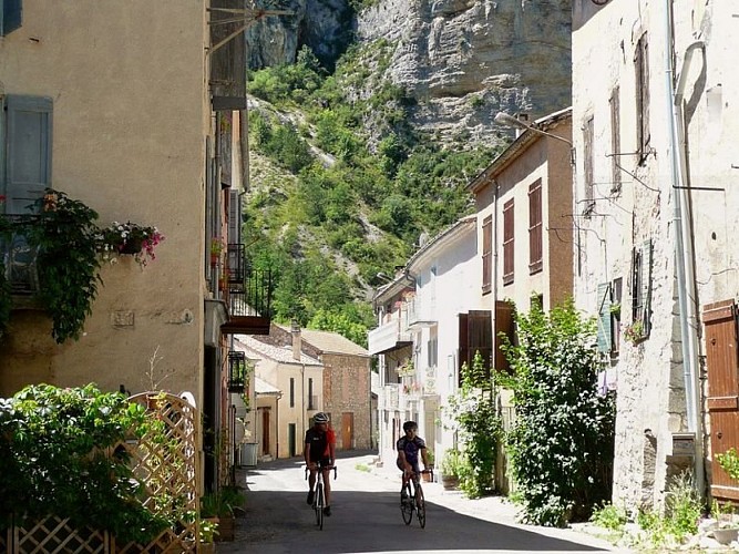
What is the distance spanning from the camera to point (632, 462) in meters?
16.5

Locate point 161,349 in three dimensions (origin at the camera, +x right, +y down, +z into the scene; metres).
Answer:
(-2.44, 0.85, 14.02)

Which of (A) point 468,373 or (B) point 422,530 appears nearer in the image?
(B) point 422,530

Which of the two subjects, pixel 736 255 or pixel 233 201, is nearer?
pixel 736 255

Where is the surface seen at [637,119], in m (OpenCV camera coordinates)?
(3.75, -2.21, 16.78)

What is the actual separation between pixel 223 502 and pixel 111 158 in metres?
5.63

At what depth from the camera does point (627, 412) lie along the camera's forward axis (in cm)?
1697

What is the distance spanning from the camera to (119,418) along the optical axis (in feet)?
38.3

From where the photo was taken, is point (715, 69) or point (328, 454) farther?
point (328, 454)

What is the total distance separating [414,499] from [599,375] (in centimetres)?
358

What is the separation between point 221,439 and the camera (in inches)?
755

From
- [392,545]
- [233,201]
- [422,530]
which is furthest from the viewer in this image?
[233,201]

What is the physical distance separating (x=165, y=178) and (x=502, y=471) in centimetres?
1519

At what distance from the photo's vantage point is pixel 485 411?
28031 mm

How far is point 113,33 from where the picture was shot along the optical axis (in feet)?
47.2

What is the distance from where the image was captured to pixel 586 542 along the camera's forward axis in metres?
15.4

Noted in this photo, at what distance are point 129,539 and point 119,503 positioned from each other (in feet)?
1.22

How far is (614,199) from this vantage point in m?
18.4

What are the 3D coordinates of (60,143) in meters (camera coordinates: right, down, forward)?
(-3.66, -1.58, 14.19)

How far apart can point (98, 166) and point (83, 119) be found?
0.60 meters

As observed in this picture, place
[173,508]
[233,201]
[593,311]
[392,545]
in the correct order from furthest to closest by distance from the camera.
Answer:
[233,201] → [593,311] → [392,545] → [173,508]

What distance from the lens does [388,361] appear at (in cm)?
5534

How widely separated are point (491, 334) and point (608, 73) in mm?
10220
